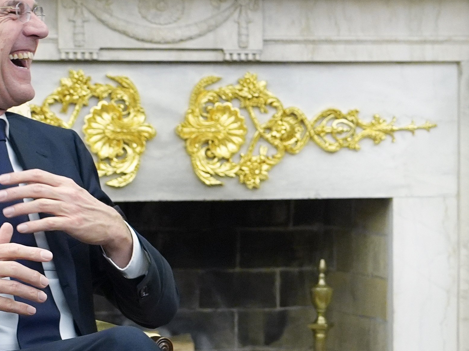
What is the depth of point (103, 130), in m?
3.44
